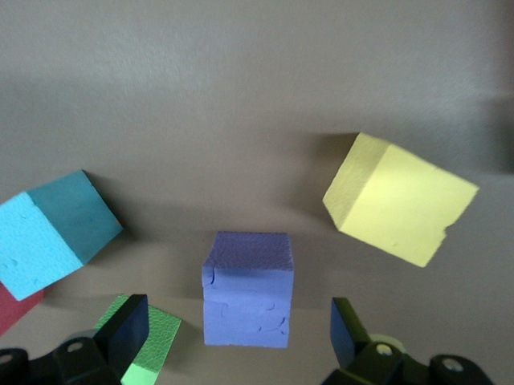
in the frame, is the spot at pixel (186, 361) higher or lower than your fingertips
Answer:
Lower
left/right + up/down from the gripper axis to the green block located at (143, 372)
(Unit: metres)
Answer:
Left: 0.076 metres and down: 0.075 metres
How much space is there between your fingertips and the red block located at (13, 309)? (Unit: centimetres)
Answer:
20.4 centimetres
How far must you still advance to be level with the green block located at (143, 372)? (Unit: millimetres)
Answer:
59 millimetres
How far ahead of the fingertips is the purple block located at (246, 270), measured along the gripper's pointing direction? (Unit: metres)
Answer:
0.038 metres
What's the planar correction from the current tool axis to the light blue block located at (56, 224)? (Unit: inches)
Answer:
Left: 4.7 inches and up: 1.6 inches
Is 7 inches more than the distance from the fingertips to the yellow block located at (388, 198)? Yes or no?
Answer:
Yes
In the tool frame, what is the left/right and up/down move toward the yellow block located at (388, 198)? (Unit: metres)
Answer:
Right: 0.087 metres and up: 0.059 metres
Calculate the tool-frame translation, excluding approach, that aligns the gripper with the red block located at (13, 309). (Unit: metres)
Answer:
Left: 0.185 metres and down: 0.035 metres
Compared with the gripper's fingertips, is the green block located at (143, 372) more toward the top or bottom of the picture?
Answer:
Bottom
